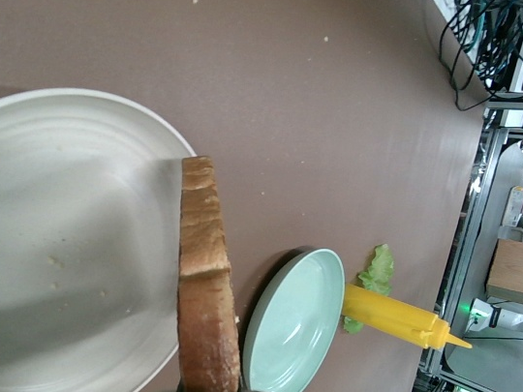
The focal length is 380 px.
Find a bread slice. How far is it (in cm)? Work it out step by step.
Pixel: (205, 308)
Edge pixels: (178, 288), (230, 284)
Apparent size = √((230 - 178)² + (288 - 284)²) = 52 px
True size ≈ 1.7 cm
Depth = focal length · true size / apparent size = 380 · 1.7 / 52 = 12.4 cm
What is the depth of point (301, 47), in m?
0.36
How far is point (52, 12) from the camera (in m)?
0.19
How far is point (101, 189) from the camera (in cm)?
22.8
